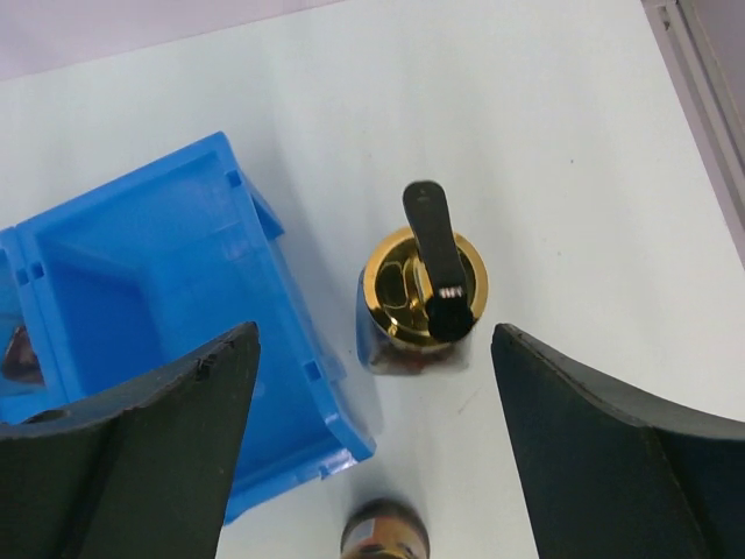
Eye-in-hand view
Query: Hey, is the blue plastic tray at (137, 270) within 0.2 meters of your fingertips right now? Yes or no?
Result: No.
